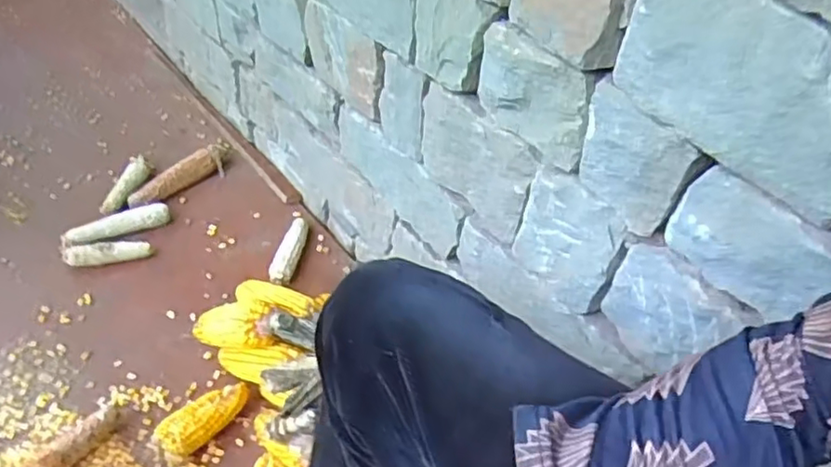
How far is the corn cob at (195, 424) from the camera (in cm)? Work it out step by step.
Endpoints: (160, 447), (249, 388)
Physical span ≈ 14.5 cm
Apparent span = √((249 − 160)² + (447 − 388)²) = 107 px
Focal length ≈ 650 px
Depth = focal length × physical span ÷ apparent span = 650 × 14.5 ÷ 107 = 88.1 cm
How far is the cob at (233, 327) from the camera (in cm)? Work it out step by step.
Endpoints: (193, 336), (270, 336)
Physical span ≈ 10.4 cm
Apparent span = 270 − 193 = 77 px
Depth = focal length × physical span ÷ apparent span = 650 × 10.4 ÷ 77 = 87.8 cm
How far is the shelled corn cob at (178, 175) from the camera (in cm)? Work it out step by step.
Endpoints: (128, 197), (228, 155)
Physical span ≈ 20.5 cm
Apparent span = √((228 − 128)² + (197 − 155)²) = 108 px
Depth = focal length × physical span ÷ apparent span = 650 × 20.5 ÷ 108 = 123.4 cm
